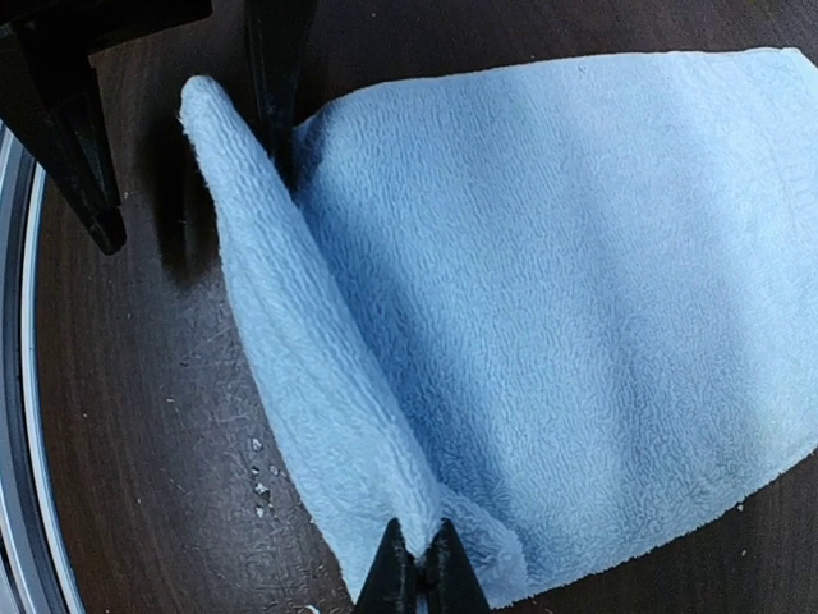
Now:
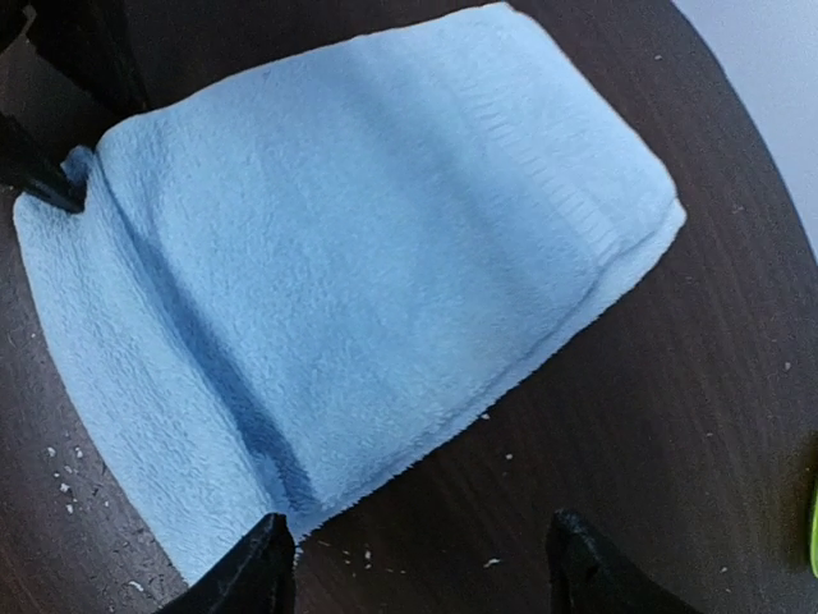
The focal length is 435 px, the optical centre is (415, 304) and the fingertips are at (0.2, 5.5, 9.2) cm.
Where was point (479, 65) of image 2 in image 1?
[786, 117]
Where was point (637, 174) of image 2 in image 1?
out of view
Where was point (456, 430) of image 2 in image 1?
[710, 518]
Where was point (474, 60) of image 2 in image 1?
[781, 110]
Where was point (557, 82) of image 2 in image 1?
out of view
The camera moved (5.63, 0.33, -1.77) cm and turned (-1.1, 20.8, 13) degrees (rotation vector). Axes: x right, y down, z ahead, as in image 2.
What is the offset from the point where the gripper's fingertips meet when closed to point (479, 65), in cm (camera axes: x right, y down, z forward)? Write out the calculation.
In image 1: (786, 117)
Lens distortion: too large to triangulate
Depth by eye ≈ 19.9 cm
Right of the camera ≈ 3.3 cm
Down from the camera ≈ -12.3 cm
Offset = (right, down, depth) − fingertips = (3.3, -12.3, 19.9) − (0.2, 5.5, 9.2) = (3.1, -17.8, 10.7) cm
If I closed now, would that point be between the fingertips? no
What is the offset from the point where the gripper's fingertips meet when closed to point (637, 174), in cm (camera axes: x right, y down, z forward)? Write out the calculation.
In image 1: out of view, so can't triangulate
Depth by eye ≈ 20.0 cm
Right of the camera ≈ 11.6 cm
Down from the camera ≈ -6.8 cm
Offset = (right, down, depth) − fingertips = (11.6, -6.8, 20.0) − (0.2, 5.5, 9.2) = (11.4, -12.3, 10.8) cm
If I closed now, would that point be between the fingertips? no
